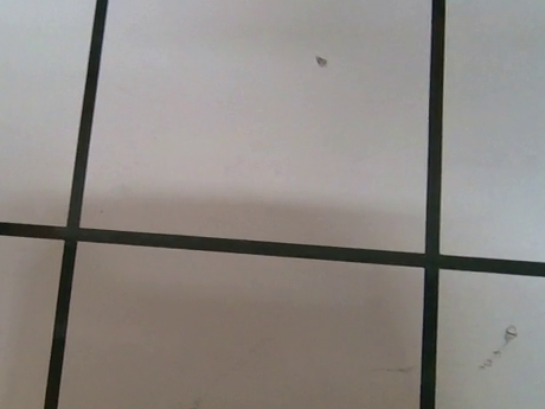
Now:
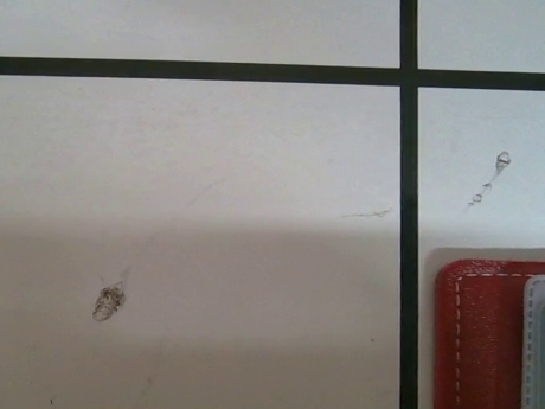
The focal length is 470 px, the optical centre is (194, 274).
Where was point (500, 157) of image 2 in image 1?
[508, 330]
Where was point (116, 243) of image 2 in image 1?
[193, 378]
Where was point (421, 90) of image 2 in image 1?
[441, 271]
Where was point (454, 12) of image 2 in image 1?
[471, 210]
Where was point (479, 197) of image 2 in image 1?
[489, 362]
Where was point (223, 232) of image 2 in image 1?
[275, 376]
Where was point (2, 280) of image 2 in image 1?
[106, 398]
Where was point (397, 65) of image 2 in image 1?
[422, 251]
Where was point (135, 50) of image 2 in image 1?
[217, 230]
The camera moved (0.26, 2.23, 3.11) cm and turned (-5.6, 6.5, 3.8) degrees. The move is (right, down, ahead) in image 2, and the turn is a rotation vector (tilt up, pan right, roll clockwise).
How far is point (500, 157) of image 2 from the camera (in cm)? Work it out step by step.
Same point in image 1: (508, 330)
Lens distortion: small
Without the rotation = (508, 330) rotated by (5.6, -6.5, -3.8) degrees = (436, 264)
Shift in y = 264 − 157 = 107 px
Pixels from centre = 264 − 274 = -10 px
Depth = (focal length × move down − pixels from centre × move ahead) / shift = (470 × 2.23 − (-10) × 3.11) / 107 = (1048.1 − (-31.1)) / 107 = 1079.2 / 107 = 10.1 cm
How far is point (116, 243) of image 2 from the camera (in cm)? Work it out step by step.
Same point in image 1: (193, 378)
Lens distortion: small
Without the rotation = (193, 378) rotated by (5.6, -6.5, -3.8) degrees = (145, 333)
Shift in y = 333 − 243 = 90 px
Pixels from centre = 333 − 274 = 59 px
Depth = (focal length × move down − pixels from centre × move ahead) / shift = (470 × 2.23 − 59 × 3.11) / 90 = (1048.1 − 183.49) / 90 = 864.61 / 90 = 9.6 cm
